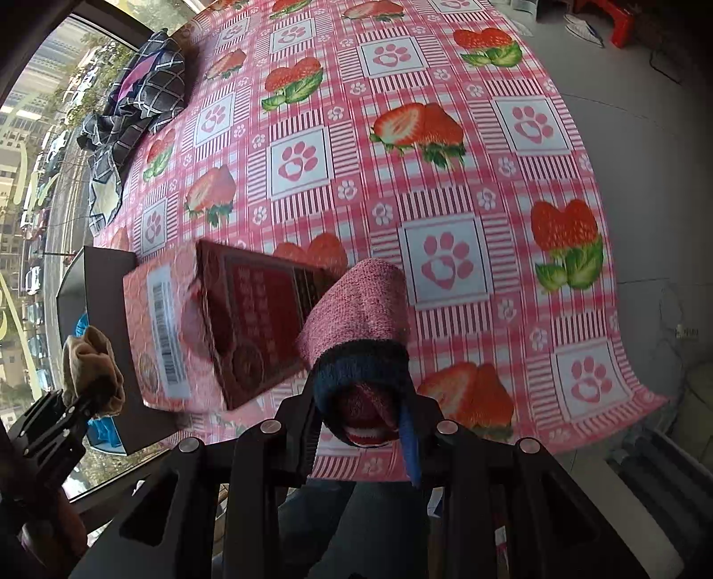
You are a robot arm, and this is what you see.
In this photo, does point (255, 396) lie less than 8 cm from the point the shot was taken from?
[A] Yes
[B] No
[B]
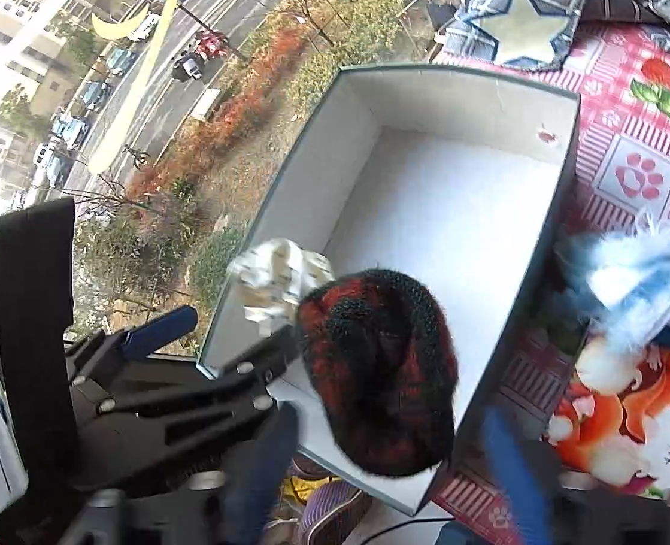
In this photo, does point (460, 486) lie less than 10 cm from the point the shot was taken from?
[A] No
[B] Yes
[A]
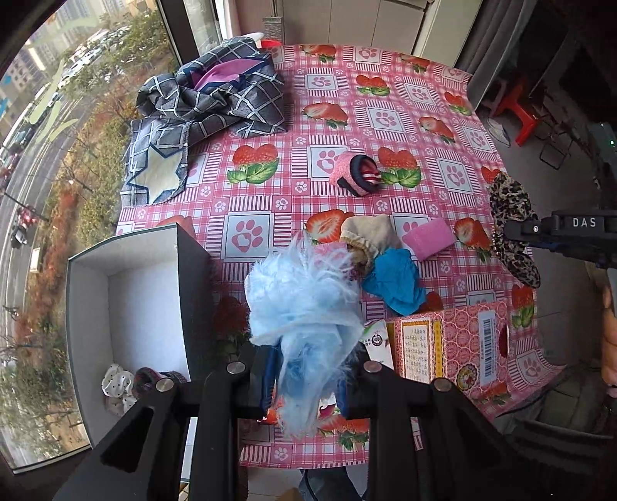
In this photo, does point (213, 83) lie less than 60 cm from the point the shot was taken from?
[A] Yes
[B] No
[A]
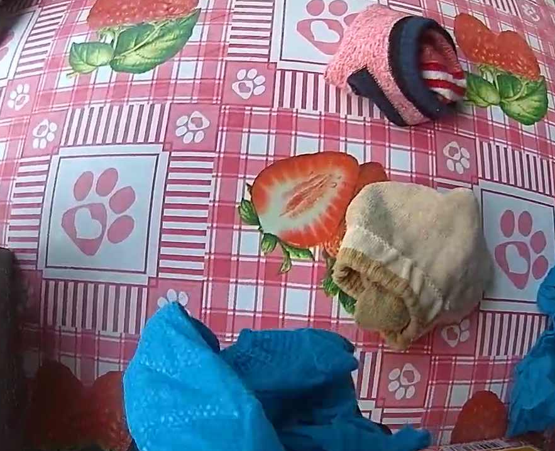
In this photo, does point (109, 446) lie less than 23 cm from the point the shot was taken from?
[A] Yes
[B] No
[A]
